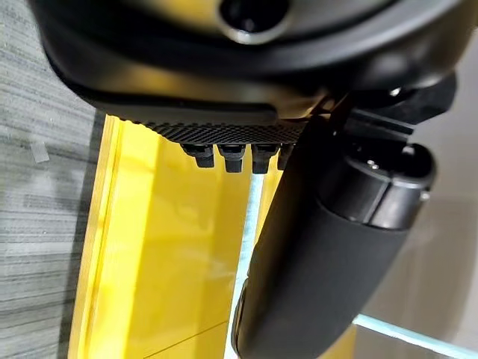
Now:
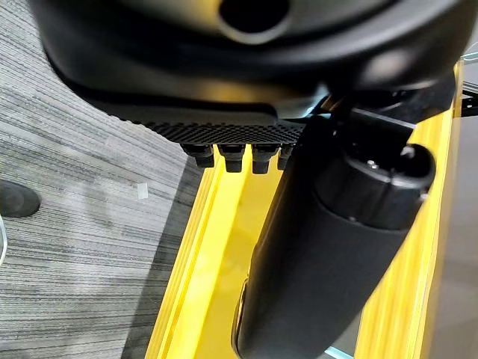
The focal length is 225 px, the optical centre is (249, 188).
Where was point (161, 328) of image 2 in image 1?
[84, 299]
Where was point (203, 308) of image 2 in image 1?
[133, 271]
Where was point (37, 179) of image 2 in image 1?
out of view
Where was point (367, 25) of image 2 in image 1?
on the gripper
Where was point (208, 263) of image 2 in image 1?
[131, 224]
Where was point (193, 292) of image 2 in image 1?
[115, 257]
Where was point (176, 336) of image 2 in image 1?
[103, 304]
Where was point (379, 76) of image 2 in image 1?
on the gripper
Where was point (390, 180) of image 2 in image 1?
on the gripper
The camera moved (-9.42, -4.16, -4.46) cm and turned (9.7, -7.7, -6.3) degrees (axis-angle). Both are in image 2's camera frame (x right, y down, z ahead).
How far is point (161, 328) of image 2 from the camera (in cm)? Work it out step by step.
In image 1: (84, 299)
Lens distortion: small
Corrected for the turn = (84, 299) rotated by (-9.7, 7.7, 6.3) degrees = (101, 320)
Parallax in x = 101 - 161 = -60 px
Pixels from centre = 101 - 249 = -148 px
Depth = (focal length × move right - pixels from centre × move ahead) / parallax = (225 × (-9.42) - (-148) × (-4.46)) / (-60) = (-2119.5 - 660.08) / (-60) = -2779.58 / (-60) = 46.3 cm
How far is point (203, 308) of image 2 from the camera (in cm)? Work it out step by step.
In image 1: (133, 271)
Lens distortion: small
Corrected for the turn = (133, 271) rotated by (-9.7, 7.7, 6.3) degrees = (152, 298)
Parallax in x = 152 - 203 = -51 px
Pixels from centre = 152 - 249 = -97 px
Depth = (focal length × move right - pixels from centre × move ahead) / parallax = (225 × (-9.42) - (-97) × (-4.46)) / (-51) = (-2119.5 - 432.62) / (-51) = -2552.12 / (-51) = 50.0 cm
